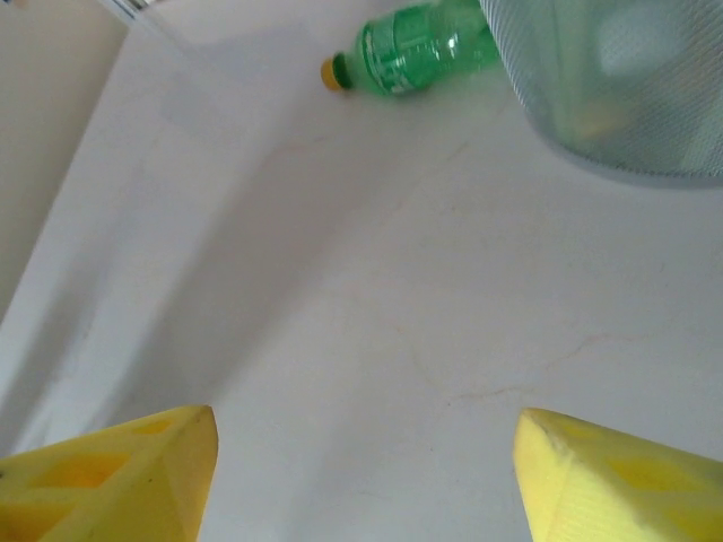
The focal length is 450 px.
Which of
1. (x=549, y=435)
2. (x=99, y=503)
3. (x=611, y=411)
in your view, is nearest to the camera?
(x=99, y=503)

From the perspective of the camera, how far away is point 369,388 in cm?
30.4

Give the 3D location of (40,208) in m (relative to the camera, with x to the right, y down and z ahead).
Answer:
(-0.480, -0.094, 0.661)

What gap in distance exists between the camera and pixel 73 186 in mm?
617

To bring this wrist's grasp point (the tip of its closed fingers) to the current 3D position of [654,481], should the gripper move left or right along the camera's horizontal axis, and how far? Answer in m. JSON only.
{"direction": "right", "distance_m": 0.046}

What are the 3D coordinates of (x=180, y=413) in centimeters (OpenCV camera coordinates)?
(-3.5, 2.8, 8.6)

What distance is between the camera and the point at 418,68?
1.082ft

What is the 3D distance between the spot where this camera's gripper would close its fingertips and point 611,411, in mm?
197

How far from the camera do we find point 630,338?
241 mm

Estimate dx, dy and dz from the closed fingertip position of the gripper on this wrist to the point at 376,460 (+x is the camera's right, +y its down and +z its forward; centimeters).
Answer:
(1.0, 8.9, 19.2)

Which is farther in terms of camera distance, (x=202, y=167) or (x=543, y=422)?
(x=202, y=167)

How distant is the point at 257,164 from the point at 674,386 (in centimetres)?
37.9

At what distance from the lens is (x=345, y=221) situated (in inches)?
14.29

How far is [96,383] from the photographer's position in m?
0.45

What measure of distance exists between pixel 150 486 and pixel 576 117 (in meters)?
0.26

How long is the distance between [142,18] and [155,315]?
535 mm

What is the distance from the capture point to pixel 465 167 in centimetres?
32.6

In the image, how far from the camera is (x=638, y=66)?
0.607 feet

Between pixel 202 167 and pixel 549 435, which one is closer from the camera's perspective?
pixel 549 435

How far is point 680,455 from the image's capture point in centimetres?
7.0

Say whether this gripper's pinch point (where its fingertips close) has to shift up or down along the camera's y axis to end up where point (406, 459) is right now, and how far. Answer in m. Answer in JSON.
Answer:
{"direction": "down", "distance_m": 0.084}

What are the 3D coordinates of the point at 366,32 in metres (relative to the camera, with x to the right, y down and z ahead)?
(0.006, -0.185, 0.341)

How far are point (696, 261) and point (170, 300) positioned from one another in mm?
421

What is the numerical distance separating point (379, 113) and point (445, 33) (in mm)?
94

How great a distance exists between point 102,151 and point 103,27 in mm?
267

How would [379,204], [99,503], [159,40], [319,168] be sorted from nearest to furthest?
[99,503] < [379,204] < [319,168] < [159,40]

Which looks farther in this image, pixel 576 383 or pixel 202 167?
pixel 202 167
